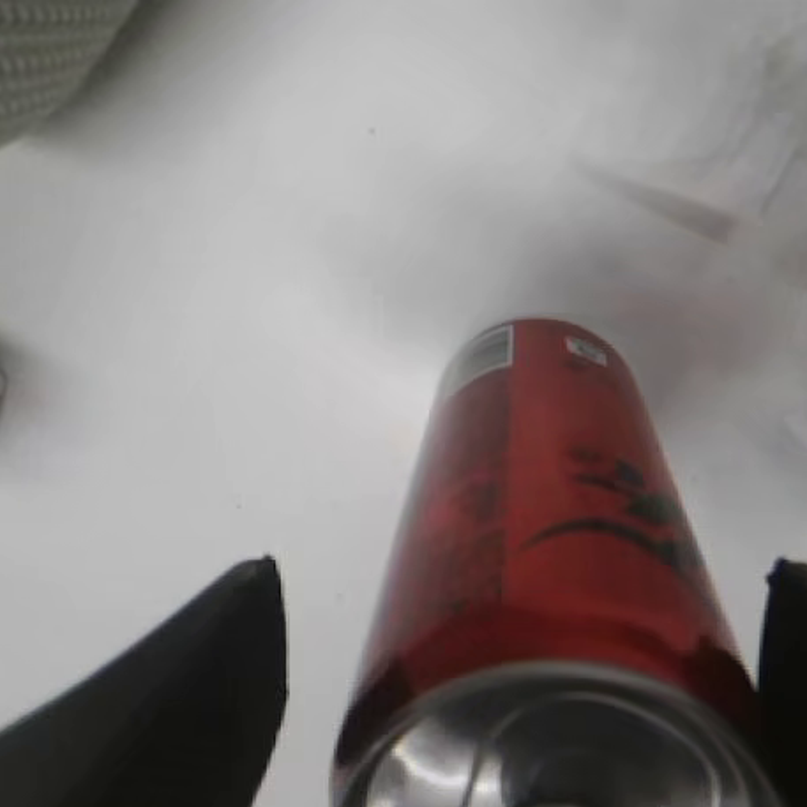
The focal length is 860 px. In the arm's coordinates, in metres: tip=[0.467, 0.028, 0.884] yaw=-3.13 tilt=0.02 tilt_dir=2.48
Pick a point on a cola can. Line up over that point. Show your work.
Cola can: at (546, 550)
Going straight down, the gripper lands at: (523, 634)
Gap right in the image ≈ 0.003 m
Gap up in the image ≈ 0.016 m
Image right, in the arm's axes = (cos(yaw), sin(yaw)) = (cos(-3.13), sin(-3.13)) = (-1.000, -0.012)
Image up, in the arm's axes = (-sin(yaw), cos(yaw)) = (0.012, -1.000)
Move = gap right × image right + gap up × image up = 0.003 × (-1.000, -0.012) + 0.016 × (0.012, -1.000) = (-0.003, -0.016) m
Goal = tip + move = (0.467, 0.028) + (-0.003, -0.016) = (0.464, 0.012) m
Distance to move = √((-0.003)² + (-0.016)²) = 0.016 m
Lined up to begin with (within 0.02 m)? 0.016 < 0.02, so yes
